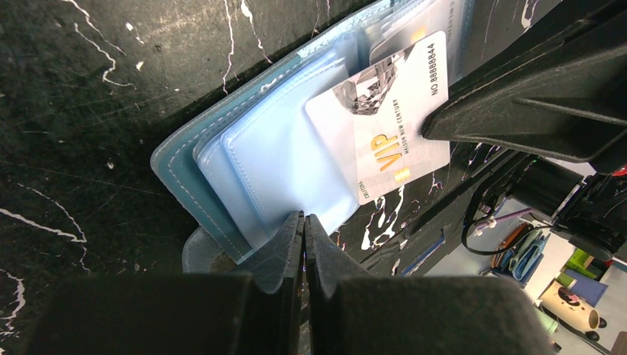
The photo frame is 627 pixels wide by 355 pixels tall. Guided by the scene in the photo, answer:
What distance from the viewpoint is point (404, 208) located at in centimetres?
24.5

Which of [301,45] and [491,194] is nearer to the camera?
[301,45]

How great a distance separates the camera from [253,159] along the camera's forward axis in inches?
4.29

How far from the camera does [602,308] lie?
254.4 centimetres

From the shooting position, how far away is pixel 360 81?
0.11m

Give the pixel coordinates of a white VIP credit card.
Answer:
(400, 111)

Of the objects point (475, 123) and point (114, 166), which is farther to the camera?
point (475, 123)

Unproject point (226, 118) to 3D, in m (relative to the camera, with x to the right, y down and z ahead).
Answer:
(-0.025, -0.019, 0.098)

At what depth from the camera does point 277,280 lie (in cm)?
7.3

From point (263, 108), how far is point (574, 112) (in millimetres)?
129

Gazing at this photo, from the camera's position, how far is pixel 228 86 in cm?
9.9

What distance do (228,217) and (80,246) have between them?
4.6 cm

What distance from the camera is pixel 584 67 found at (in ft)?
0.38

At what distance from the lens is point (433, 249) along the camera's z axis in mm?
370

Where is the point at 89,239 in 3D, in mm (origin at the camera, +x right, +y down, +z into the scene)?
(-67, 18, 97)

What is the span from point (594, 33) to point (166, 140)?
15.1 centimetres

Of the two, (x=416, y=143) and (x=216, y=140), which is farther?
(x=416, y=143)

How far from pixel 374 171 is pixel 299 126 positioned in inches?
2.18
